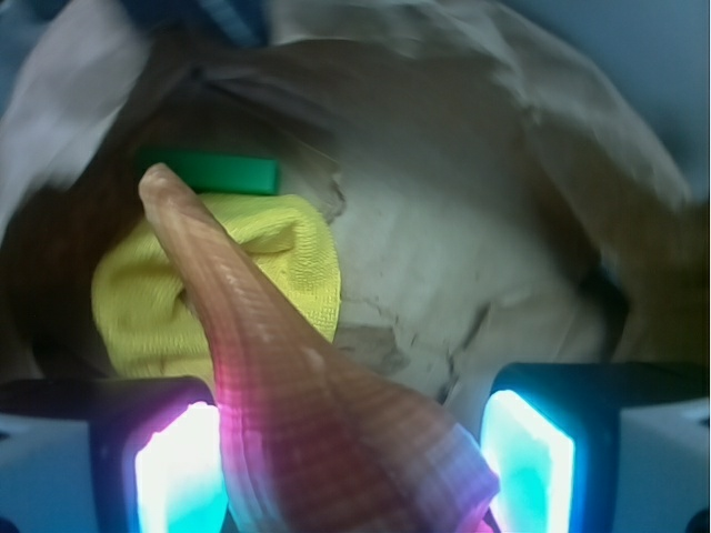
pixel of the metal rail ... metal rail not visible
